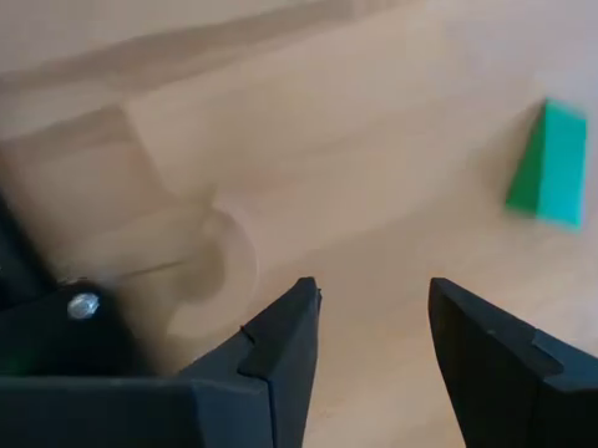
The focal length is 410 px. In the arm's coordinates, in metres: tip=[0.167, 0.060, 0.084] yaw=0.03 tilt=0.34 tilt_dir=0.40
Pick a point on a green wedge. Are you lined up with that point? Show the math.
Green wedge: pixel (550, 164)
Spot straight below the gripper: (291, 227)
Gap right in the image ≈ 0.133 m
Gap up in the image ≈ 0.028 m
Image right, in the arm's axes = (cos(yaw), sin(yaw)) = (cos(0.03), sin(0.03)) = (1.000, 0.030)
Image up, in the arm's axes = (-sin(yaw), cos(yaw)) = (-0.030, 1.000)
Move = gap right · image right + gap up · image up = 0.133 · (1.000, 0.030) + 0.028 · (-0.030, 1.000) = (0.132, 0.032) m
Target = tip + move = (0.167, 0.060) + (0.132, 0.032) = (0.299, 0.092) m
Length of the move = √(0.132² + 0.032²) = 0.136 m
Lined up (within 0.02 m)? 0.136 ≥ 0.02, so no
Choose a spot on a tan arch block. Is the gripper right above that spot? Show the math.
Tan arch block: pixel (183, 254)
Spot straight below the gripper: (291, 227)
Gap right in the image ≈ -0.050 m
Gap up in the image ≈ -0.010 m
Image right, in the arm's axes = (cos(yaw), sin(yaw)) = (cos(0.03), sin(0.03)) = (1.000, 0.030)
Image up, in the arm's axes = (-sin(yaw), cos(yaw)) = (-0.030, 1.000)
Move = gap right · image right + gap up · image up = -0.050 · (1.000, 0.030) + (-0.010) · (-0.030, 1.000) = (-0.050, -0.011) m
Target = tip + move = (0.167, 0.060) + (-0.050, -0.011) = (0.117, 0.049) m
Length of the move = √((-0.050)² + (-0.011)²) = 0.051 m
Lined up (within 0.02 m)? 0.051 ≥ 0.02, so no
